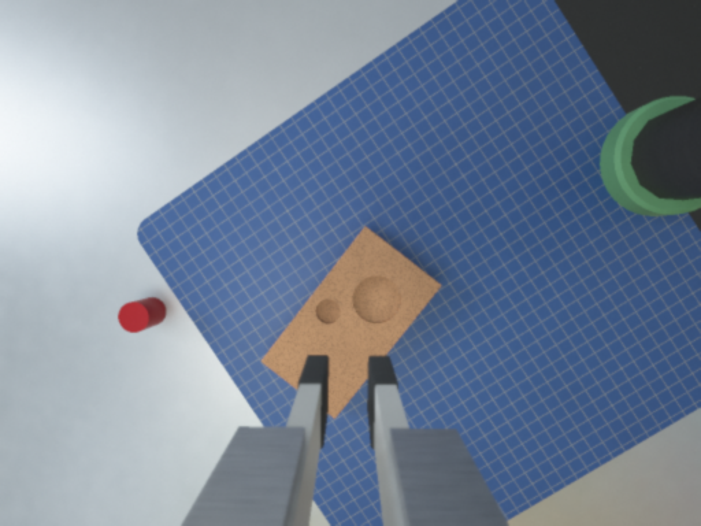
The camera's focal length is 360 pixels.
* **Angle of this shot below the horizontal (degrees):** 86
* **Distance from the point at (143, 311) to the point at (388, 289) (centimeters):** 20.0
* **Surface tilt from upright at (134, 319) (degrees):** 90
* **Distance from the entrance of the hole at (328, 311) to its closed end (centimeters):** 0.6
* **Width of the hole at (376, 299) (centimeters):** 3.9
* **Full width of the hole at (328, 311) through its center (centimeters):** 2.0
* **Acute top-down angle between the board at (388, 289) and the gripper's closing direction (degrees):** 53
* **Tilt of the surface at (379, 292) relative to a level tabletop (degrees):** 0
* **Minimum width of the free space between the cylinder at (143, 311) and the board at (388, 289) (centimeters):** 9.6
